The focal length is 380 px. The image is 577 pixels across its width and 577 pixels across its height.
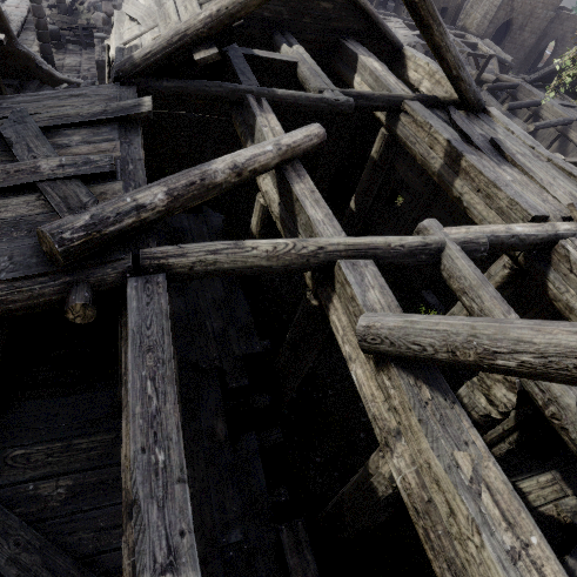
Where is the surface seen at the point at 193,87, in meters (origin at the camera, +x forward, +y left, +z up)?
(7.08, 1.87, 3.92)

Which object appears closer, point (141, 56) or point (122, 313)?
point (122, 313)

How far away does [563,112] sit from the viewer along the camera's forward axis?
21.7m

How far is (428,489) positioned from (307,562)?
2684mm

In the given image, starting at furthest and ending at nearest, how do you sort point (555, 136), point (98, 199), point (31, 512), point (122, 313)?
1. point (555, 136)
2. point (31, 512)
3. point (98, 199)
4. point (122, 313)

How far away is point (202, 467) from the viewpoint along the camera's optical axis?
5.69 m

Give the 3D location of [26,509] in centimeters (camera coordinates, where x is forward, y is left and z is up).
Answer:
(479, 346, -289)

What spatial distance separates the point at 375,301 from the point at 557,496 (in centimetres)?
533

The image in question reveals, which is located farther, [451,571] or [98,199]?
[98,199]

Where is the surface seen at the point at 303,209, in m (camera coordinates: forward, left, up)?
(5.34, -0.19, 1.13)

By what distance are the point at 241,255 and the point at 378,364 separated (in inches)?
75.4

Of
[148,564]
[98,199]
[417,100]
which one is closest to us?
[148,564]

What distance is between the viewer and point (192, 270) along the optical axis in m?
4.11

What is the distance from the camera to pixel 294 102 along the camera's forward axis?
7.92 metres

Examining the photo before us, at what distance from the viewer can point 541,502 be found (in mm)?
6564

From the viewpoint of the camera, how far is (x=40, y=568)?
4.39 metres

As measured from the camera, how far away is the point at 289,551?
5.17 meters

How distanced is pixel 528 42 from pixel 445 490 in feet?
173

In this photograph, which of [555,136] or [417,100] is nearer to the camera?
[417,100]

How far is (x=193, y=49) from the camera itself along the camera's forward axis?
6666 mm

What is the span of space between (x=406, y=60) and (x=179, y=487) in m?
14.0

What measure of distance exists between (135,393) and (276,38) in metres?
11.1

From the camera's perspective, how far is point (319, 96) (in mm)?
8075
